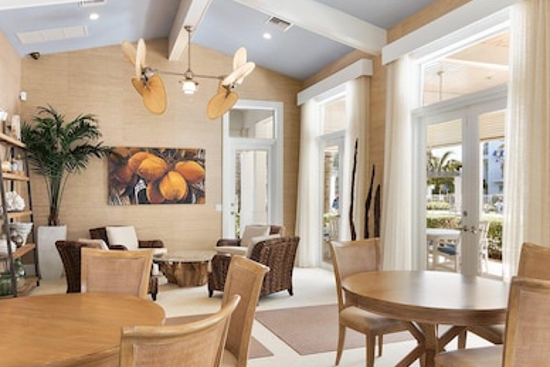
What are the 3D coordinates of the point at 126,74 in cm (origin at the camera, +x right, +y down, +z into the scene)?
(-242, -177, 812)

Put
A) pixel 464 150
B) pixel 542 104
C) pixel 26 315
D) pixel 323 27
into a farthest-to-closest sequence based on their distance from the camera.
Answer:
pixel 323 27 → pixel 464 150 → pixel 542 104 → pixel 26 315

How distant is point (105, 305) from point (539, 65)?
368cm

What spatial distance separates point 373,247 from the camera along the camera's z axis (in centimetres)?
391

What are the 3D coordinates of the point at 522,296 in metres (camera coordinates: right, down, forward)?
(1.08, 0.50, 2.09)

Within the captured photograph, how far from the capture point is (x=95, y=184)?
26.0 feet

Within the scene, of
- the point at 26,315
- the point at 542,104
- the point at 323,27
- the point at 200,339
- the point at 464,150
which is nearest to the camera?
the point at 200,339

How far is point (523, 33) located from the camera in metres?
4.13

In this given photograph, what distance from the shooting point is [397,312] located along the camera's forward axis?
249 centimetres

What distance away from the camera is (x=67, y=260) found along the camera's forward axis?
5319mm

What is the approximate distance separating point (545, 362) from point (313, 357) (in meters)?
1.92

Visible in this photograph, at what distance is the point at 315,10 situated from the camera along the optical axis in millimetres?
6170

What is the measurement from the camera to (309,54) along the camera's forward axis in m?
7.83

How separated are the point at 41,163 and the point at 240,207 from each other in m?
3.26

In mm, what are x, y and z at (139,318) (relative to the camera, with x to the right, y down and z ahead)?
(-588, 587, 2088)

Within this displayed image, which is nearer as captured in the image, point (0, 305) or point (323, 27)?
point (0, 305)

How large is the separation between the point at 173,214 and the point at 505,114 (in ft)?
18.0

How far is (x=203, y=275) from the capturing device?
6630 mm

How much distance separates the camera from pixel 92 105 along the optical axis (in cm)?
792

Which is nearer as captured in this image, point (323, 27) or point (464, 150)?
point (464, 150)

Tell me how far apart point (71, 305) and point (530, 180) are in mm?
3487

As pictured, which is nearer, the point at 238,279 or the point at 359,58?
the point at 238,279

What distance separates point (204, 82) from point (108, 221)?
285cm
